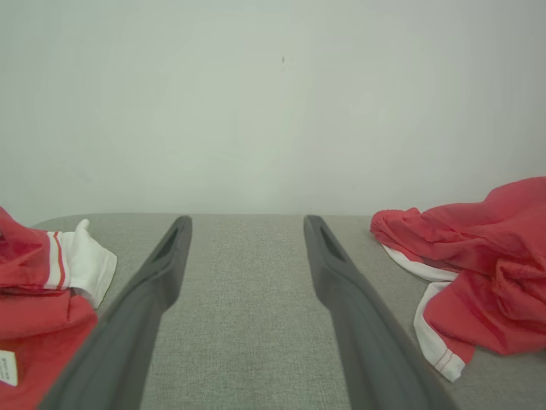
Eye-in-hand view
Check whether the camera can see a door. No
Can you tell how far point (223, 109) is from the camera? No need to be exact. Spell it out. Fifty-four centimetres
